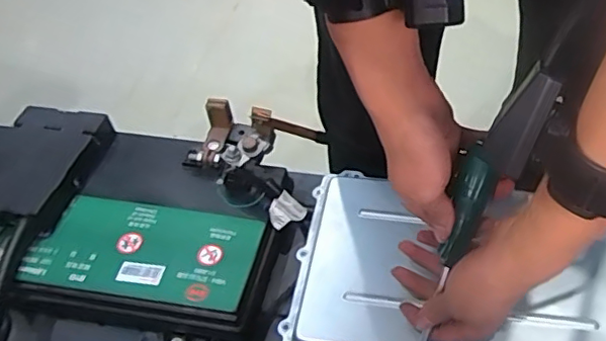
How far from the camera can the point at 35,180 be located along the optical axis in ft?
1.992

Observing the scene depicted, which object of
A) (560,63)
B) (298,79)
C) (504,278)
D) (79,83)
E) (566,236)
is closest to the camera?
(566,236)

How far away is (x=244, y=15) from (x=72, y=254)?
89.1 cm

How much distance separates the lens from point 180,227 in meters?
0.592

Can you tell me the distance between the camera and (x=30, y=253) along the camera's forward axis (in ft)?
1.915

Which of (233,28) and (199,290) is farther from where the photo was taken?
(233,28)

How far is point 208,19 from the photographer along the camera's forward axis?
1.391 metres

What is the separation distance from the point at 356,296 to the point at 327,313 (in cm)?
2.9

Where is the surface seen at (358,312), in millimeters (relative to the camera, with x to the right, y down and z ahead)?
(50, 124, 494)

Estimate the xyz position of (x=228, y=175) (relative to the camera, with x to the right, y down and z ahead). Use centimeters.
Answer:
(-7.5, 0.5, 60.2)

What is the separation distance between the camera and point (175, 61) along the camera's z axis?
1.313m

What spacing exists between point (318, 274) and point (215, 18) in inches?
39.19

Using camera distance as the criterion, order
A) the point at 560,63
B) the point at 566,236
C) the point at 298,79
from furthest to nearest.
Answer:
the point at 298,79
the point at 560,63
the point at 566,236

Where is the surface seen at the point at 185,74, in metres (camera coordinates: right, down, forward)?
(-0.249, -0.209, 1.274)

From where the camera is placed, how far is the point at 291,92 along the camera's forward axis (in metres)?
1.298

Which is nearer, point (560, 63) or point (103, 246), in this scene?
point (560, 63)

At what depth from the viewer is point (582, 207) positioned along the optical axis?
0.997ft

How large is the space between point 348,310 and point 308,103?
0.848 metres

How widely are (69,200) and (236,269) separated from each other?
19.9 centimetres

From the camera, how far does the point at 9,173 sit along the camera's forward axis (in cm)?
62.5

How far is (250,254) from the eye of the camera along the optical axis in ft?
1.844

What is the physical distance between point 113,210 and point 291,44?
2.648 ft

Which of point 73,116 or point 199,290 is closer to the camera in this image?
point 199,290
